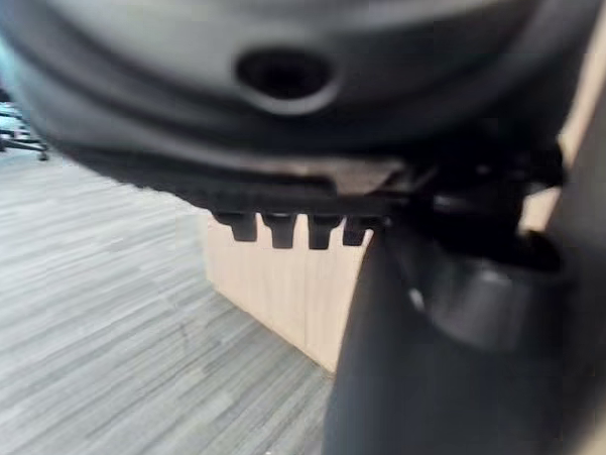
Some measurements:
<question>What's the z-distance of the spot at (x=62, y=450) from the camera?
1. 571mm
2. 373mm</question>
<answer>1. 571mm</answer>
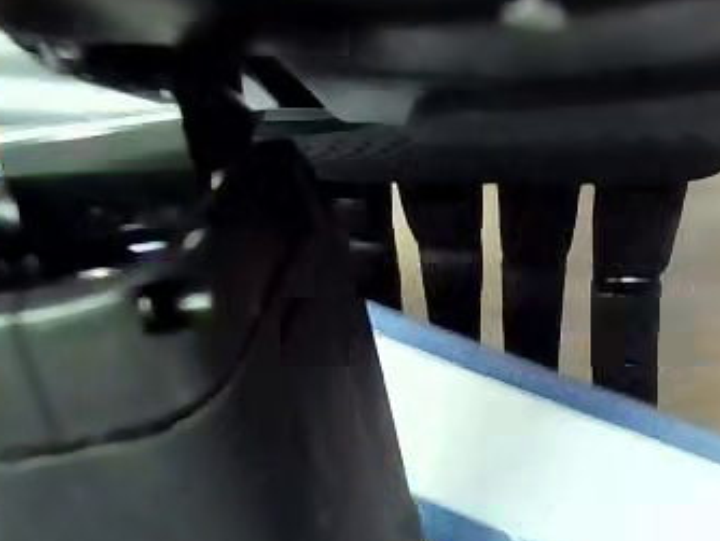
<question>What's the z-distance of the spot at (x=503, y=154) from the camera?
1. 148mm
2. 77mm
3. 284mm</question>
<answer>2. 77mm</answer>
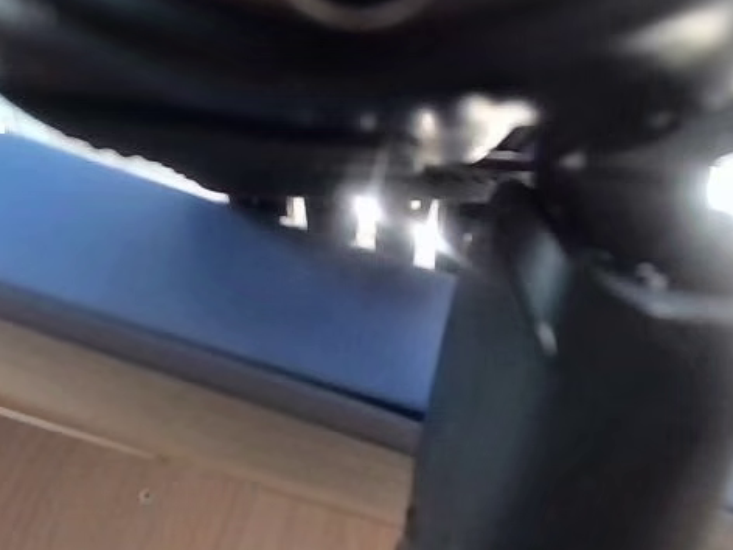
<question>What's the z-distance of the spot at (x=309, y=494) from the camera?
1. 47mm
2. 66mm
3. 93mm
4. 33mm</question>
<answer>3. 93mm</answer>
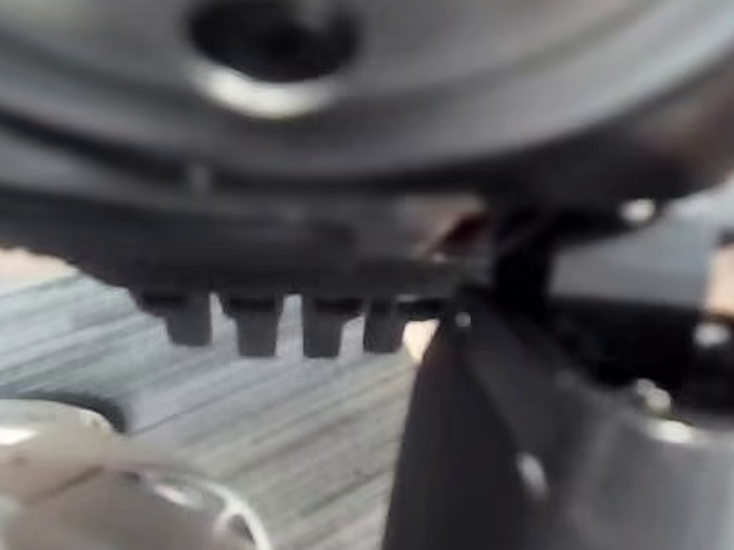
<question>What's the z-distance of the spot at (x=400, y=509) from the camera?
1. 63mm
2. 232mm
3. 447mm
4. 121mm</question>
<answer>1. 63mm</answer>
